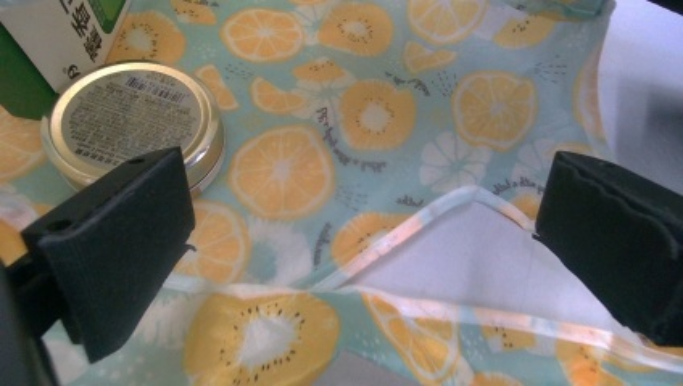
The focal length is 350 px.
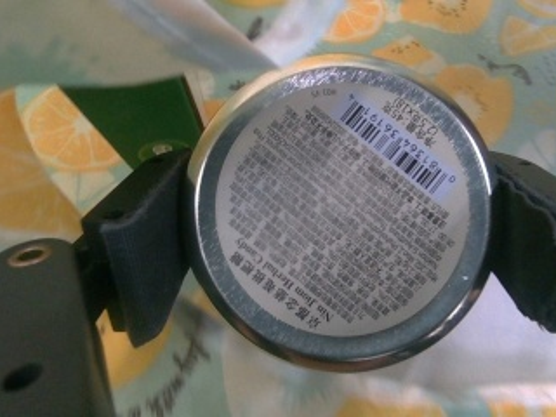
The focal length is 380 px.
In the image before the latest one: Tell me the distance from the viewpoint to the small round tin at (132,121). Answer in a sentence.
It's roughly 15.1 cm from the lens.
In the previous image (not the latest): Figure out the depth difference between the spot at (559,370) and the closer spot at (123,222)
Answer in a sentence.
That's about 9.5 cm.
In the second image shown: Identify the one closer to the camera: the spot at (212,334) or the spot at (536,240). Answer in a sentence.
The spot at (536,240) is nearer.
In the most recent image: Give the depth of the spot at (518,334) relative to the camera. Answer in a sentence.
The camera is 15.0 cm from the spot at (518,334).
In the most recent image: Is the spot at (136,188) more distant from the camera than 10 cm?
No
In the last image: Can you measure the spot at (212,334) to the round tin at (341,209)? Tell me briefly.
Roughly 9.9 cm.
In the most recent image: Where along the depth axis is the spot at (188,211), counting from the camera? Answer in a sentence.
It's roughly 7.6 cm from the lens.
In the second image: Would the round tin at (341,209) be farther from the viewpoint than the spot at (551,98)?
No
